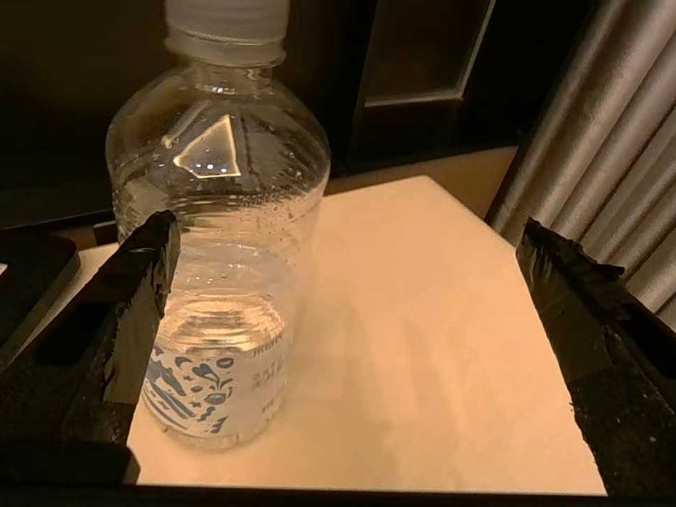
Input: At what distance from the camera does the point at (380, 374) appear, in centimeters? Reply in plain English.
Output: Measured from the camera, the point at (380, 374) is 26cm away.
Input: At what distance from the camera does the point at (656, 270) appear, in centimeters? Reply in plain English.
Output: Measured from the camera, the point at (656, 270) is 59cm away.
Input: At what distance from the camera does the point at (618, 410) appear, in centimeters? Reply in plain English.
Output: Measured from the camera, the point at (618, 410) is 8cm away.
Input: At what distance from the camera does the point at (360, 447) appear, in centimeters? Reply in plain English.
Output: Measured from the camera, the point at (360, 447) is 22cm away.
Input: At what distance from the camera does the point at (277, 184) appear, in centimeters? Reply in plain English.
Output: Measured from the camera, the point at (277, 184) is 13cm away.
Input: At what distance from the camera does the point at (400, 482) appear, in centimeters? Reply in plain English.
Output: Measured from the camera, the point at (400, 482) is 21cm away.
